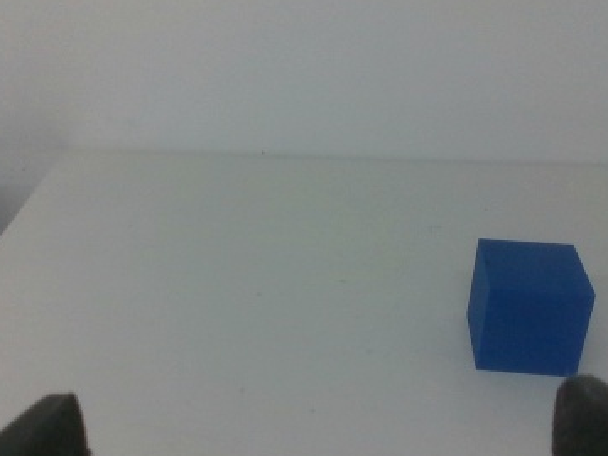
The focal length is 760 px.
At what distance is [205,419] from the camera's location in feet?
1.175

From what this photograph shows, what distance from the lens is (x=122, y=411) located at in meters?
0.363

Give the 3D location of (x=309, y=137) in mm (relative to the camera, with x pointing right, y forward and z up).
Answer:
(5, 619, 73)

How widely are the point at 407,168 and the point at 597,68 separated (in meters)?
0.161

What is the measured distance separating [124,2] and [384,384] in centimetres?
35.5

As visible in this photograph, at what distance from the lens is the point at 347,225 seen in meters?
0.530

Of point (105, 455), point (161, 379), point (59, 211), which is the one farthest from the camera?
point (59, 211)

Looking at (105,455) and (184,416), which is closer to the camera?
(105,455)

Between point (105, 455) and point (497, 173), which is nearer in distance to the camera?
point (105, 455)

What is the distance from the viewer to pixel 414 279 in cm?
47.0

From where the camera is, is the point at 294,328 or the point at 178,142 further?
the point at 178,142

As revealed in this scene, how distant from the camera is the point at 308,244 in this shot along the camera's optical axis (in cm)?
50.8

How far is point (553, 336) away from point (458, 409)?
0.059m

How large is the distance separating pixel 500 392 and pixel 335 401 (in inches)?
3.28

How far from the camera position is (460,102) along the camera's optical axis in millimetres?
604

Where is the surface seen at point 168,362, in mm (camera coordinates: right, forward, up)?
(-71, 395, -70)

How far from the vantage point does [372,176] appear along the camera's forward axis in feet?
1.984

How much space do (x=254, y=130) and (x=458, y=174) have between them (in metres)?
0.167

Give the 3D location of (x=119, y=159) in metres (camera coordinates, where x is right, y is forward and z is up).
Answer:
(-0.150, 0.621, 0.055)

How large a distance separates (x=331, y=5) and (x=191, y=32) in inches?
4.22

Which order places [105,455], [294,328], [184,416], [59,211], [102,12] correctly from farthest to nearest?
[102,12], [59,211], [294,328], [184,416], [105,455]

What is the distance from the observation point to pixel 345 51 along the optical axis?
0.586 m

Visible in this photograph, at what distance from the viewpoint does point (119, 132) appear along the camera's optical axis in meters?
0.621
